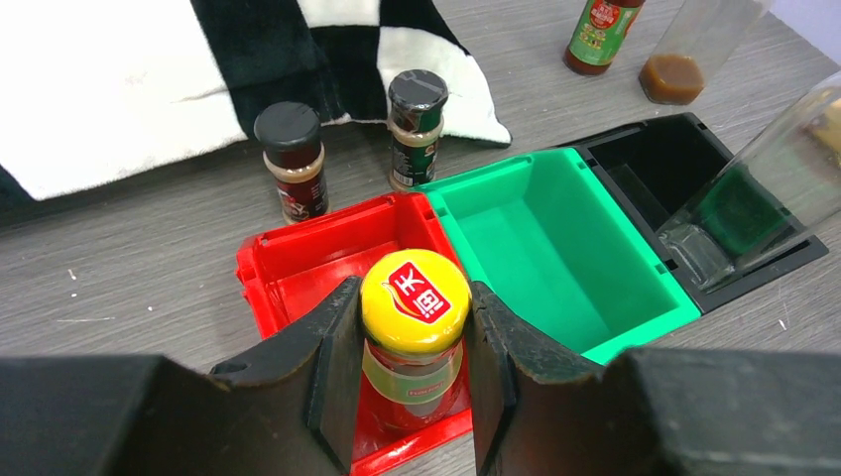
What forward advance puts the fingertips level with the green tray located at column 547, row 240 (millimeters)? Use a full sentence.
The remaining forward travel before the fingers are even with the green tray located at column 547, row 240 is 150 millimeters.
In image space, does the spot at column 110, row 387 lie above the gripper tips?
No.
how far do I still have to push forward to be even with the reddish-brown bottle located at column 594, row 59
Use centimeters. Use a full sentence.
The forward offset of the reddish-brown bottle located at column 594, row 59 from the gripper's fingertips along the tool axis is 36.6 centimeters.
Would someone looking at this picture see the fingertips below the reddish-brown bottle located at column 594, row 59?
Yes.
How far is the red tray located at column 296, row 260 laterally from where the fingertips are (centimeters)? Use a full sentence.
The horizontal offset in the image from the tool tip to the red tray located at column 296, row 260 is 8.8 centimeters left.
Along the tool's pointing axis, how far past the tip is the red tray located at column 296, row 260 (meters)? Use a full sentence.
Depth-wise, along the approach, the red tray located at column 296, row 260 lies in front of the fingers by 0.107 meters.
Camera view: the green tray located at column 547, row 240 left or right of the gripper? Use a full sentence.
In the photo, the green tray located at column 547, row 240 is found to the right of the gripper.
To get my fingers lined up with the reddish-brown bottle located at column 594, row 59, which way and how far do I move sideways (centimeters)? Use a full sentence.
The left/right displacement of the reddish-brown bottle located at column 594, row 59 relative to the tool tip is 19.2 centimeters right.
